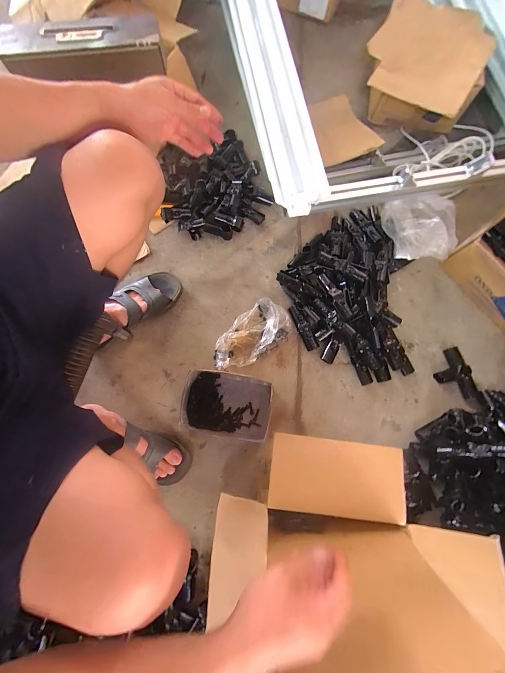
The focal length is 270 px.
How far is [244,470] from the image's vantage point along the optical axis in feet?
2.149

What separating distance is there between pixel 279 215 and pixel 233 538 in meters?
0.821

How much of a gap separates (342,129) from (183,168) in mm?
615

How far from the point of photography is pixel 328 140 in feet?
3.503

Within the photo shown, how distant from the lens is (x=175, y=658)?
24.8 cm

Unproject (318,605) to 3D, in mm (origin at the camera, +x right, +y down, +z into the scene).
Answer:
(66, 268, 270)

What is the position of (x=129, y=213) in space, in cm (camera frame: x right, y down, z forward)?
(-18.9, -18.9, 41.8)

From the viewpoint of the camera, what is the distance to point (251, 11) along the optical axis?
0.879m

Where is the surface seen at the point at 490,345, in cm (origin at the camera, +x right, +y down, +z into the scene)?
(66.0, 2.4, 75.2)

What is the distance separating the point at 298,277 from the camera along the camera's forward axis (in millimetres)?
727

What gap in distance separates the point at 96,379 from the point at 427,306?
3.047ft

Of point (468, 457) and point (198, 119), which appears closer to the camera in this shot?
point (198, 119)

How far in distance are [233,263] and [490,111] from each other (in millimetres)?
991

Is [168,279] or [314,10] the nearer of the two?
[168,279]

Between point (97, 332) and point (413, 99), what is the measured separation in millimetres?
1195

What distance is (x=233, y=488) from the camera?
0.639m

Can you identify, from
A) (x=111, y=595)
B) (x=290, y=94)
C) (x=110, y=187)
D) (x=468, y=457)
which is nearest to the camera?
(x=111, y=595)

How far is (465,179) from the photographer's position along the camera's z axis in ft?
2.407

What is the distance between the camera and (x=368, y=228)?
2.570ft

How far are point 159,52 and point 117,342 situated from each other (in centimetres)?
81.7

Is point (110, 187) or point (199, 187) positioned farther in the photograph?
point (199, 187)

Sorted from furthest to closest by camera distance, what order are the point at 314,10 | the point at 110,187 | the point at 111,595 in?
1. the point at 314,10
2. the point at 110,187
3. the point at 111,595

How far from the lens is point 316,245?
0.811 m
